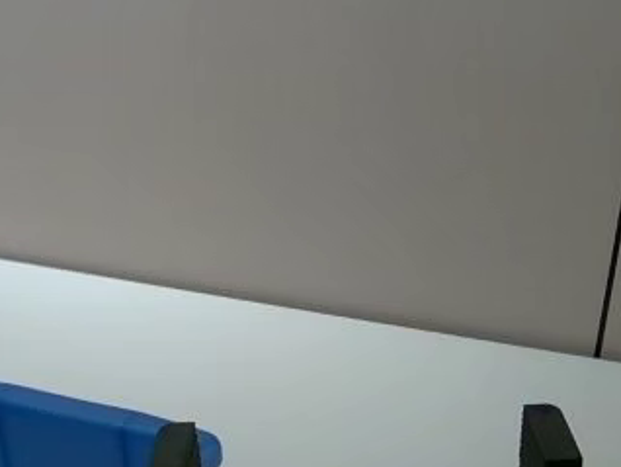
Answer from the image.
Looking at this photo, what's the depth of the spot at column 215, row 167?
61.6 cm.
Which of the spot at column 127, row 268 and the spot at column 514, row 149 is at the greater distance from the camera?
The spot at column 127, row 268.
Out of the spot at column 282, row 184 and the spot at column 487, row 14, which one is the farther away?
The spot at column 282, row 184.
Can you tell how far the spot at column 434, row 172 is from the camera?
55.8 cm.
